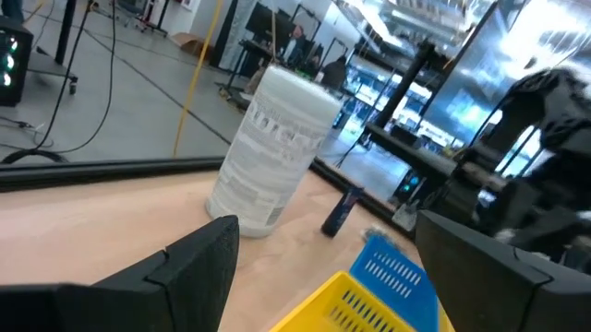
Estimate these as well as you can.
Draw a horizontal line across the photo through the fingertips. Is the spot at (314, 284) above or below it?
The spot at (314, 284) appears below the fingertips in the photo.
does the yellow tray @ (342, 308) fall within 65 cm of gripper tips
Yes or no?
yes
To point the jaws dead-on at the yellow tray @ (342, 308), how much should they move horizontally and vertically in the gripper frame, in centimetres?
Move the gripper 3.8 cm to the right and 20.3 cm down.
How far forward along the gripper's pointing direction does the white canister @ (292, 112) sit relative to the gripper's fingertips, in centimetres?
24.6 cm more.
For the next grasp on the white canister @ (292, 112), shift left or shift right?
For the white canister @ (292, 112), it's left.
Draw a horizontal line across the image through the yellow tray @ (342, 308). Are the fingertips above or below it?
The fingertips appear above the yellow tray @ (342, 308) in the image.
